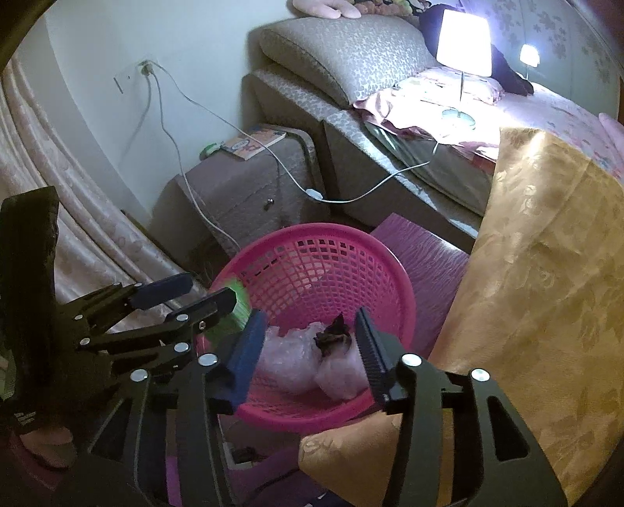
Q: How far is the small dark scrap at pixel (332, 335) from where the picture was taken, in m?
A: 0.282m
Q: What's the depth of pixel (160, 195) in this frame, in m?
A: 0.843m
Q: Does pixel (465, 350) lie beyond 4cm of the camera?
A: Yes
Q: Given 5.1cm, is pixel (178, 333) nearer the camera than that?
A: No
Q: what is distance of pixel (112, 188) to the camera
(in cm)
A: 62.3cm
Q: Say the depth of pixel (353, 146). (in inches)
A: 27.0in
